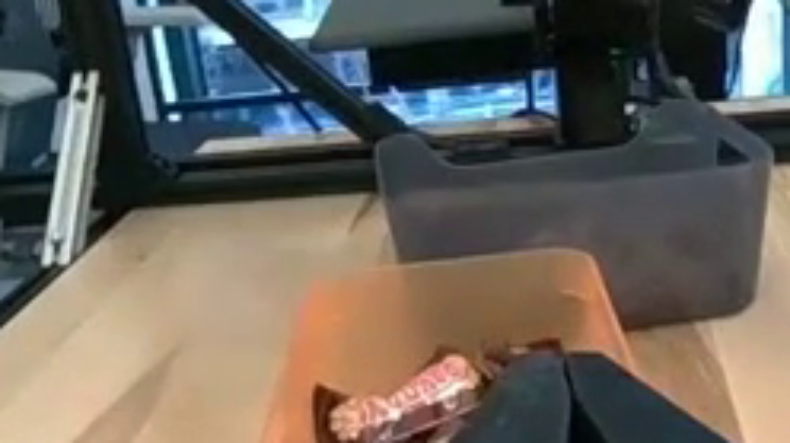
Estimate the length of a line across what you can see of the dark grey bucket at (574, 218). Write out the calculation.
Actual size ≈ 18.2 cm
Edges: (398, 255), (769, 196)
Apparent size = √((769 − 398)² + (255 − 196)²) = 376 px
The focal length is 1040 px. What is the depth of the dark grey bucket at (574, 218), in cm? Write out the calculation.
Distance = focal length × actual size / apparent size = 1040 × 18.2 / 376 = 50.3 cm
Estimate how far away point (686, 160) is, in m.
0.609
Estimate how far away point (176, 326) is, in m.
0.583
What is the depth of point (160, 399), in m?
0.504
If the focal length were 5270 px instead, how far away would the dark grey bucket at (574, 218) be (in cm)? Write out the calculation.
Distance = focal length × actual size / apparent size = 5270 × 18.2 / 376 = 255.1 cm
